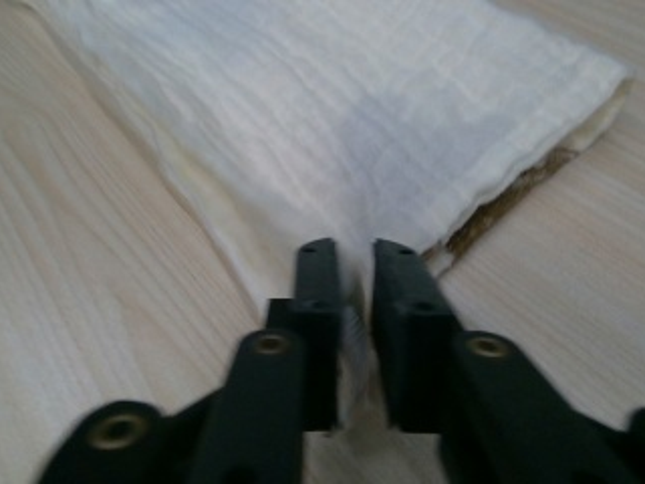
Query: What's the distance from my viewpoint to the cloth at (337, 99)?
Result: Approximately 6.5 in
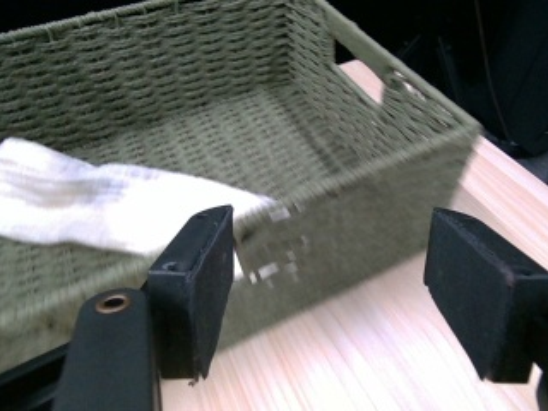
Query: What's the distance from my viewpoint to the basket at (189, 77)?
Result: Approximately 15.2 in
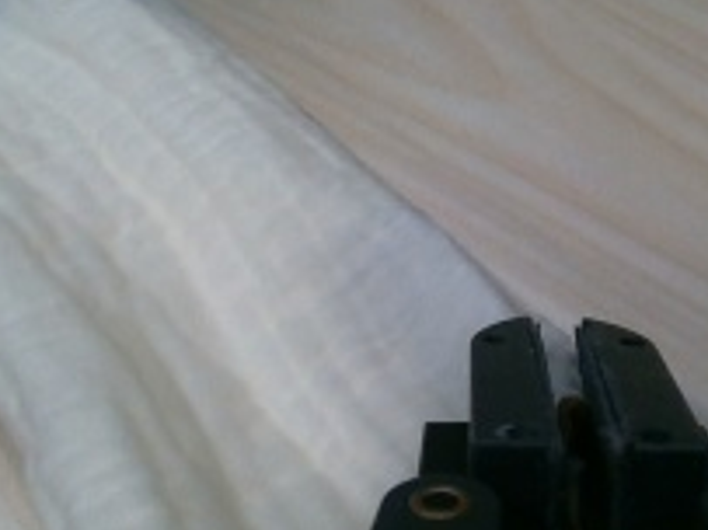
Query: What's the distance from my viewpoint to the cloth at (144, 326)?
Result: Approximately 4.9 in
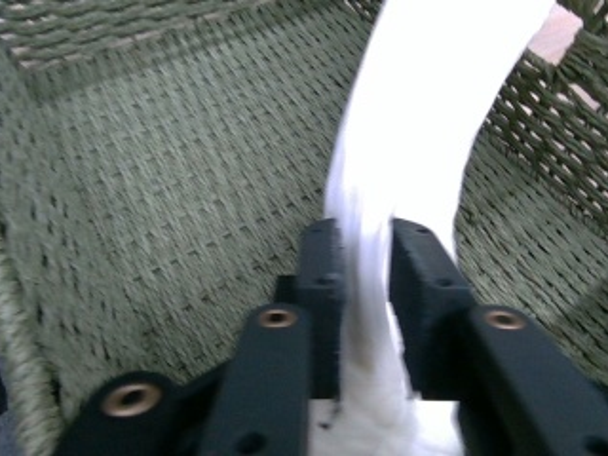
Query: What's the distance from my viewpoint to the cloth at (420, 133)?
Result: Approximately 6.0 in
